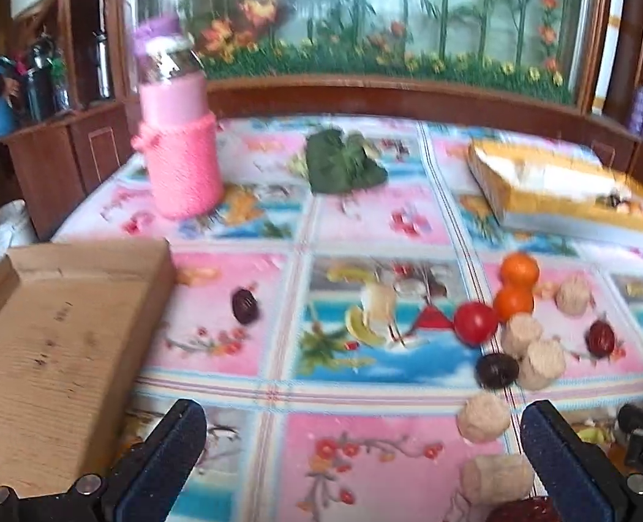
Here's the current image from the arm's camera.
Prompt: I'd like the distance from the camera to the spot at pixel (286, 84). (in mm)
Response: 1207 mm

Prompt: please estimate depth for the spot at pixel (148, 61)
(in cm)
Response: 29.9 cm

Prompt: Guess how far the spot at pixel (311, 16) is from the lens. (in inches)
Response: 45.2 in

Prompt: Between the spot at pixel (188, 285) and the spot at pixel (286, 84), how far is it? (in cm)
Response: 110.8 cm

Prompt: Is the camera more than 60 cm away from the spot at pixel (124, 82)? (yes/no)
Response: Yes

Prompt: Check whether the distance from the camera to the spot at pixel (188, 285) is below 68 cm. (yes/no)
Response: Yes

